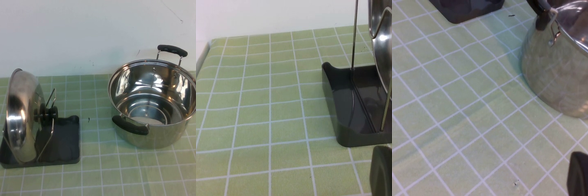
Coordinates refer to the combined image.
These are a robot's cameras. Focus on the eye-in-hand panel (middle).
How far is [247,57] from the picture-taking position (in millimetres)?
527

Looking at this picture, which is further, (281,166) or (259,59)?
(259,59)

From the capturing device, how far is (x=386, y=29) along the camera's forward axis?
1.225ft

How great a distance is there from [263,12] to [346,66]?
0.25 metres

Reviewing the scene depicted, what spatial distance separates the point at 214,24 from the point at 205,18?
0.03 m

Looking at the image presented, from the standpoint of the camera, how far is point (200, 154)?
0.33 meters

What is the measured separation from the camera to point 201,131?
362mm

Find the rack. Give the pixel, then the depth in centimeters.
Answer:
[350,118], 36.1 centimeters

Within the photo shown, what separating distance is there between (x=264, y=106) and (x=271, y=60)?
0.485 ft

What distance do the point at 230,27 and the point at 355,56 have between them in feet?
1.01

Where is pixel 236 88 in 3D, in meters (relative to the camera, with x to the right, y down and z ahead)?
(-0.103, -0.016, 0.439)

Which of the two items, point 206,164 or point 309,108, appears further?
point 309,108

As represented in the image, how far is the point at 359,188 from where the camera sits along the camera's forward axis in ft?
0.90

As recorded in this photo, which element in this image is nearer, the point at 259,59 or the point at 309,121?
the point at 309,121

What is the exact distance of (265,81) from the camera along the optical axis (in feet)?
1.48

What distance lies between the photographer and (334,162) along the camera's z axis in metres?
0.30

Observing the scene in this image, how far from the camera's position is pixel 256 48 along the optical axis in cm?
55.8

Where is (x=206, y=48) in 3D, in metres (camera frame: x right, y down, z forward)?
(-0.205, -0.115, 0.580)
